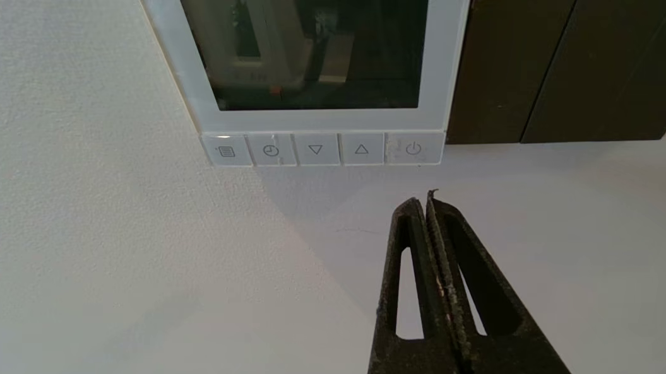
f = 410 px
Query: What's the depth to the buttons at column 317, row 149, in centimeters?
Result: 15 centimeters or so.
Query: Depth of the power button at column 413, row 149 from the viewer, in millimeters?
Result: That's 146 millimeters.
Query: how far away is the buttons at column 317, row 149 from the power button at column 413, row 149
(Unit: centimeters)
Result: Close to 3 centimeters.
